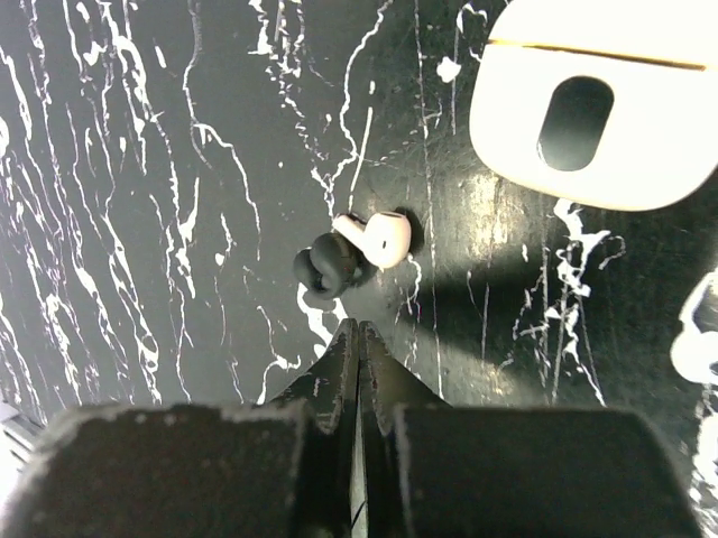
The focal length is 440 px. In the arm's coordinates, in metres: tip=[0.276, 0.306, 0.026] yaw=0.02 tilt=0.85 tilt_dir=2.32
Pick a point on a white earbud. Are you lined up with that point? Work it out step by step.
White earbud: pixel (383, 240)
Where the gripper would land if lowered vertically: (385, 316)
Error right in the picture ≈ 0.006 m
Error up in the picture ≈ 0.032 m
Picture right, in the arm's axes = (cos(yaw), sin(yaw)) = (cos(0.02), sin(0.02)) = (1.000, 0.020)
Picture up, in the arm's axes = (-sin(yaw), cos(yaw)) = (-0.020, 1.000)
Move = error right · picture right + error up · picture up = 0.006 · (1.000, 0.020) + 0.032 · (-0.020, 1.000) = (0.005, 0.032) m
Goal = tip + move = (0.276, 0.306) + (0.005, 0.032) = (0.281, 0.338) m
Length of the move = √(0.005² + 0.032²) = 0.032 m
Lined up (within 0.02 m)? 0.032 ≥ 0.02, so no
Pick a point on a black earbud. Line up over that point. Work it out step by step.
Black earbud: pixel (325, 268)
Where the gripper would land if lowered vertically: (385, 316)
Error right in the picture ≈ -0.020 m
Error up in the picture ≈ 0.018 m
Picture right, in the arm's axes = (cos(yaw), sin(yaw)) = (cos(0.02), sin(0.02)) = (1.000, 0.020)
Picture up, in the arm's axes = (-sin(yaw), cos(yaw)) = (-0.020, 1.000)
Move = error right · picture right + error up · picture up = -0.020 · (1.000, 0.020) + 0.018 · (-0.020, 1.000) = (-0.020, 0.018) m
Goal = tip + move = (0.276, 0.306) + (-0.020, 0.018) = (0.256, 0.324) m
Length of the move = √((-0.020)² + 0.018²) = 0.027 m
Lined up before moving (within 0.02 m)? 0.027 ≥ 0.02, so no
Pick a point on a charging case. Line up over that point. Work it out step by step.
Charging case: pixel (595, 103)
Where the gripper would land if lowered vertically: (385, 316)
Error right in the picture ≈ 0.065 m
Error up in the picture ≈ 0.069 m
Picture right, in the arm's axes = (cos(yaw), sin(yaw)) = (cos(0.02), sin(0.02)) = (1.000, 0.020)
Picture up, in the arm's axes = (-sin(yaw), cos(yaw)) = (-0.020, 1.000)
Move = error right · picture right + error up · picture up = 0.065 · (1.000, 0.020) + 0.069 · (-0.020, 1.000) = (0.064, 0.070) m
Goal = tip + move = (0.276, 0.306) + (0.064, 0.070) = (0.340, 0.376) m
Length of the move = √(0.064² + 0.070²) = 0.095 m
Lined up before moving (within 0.02 m)? 0.095 ≥ 0.02, so no
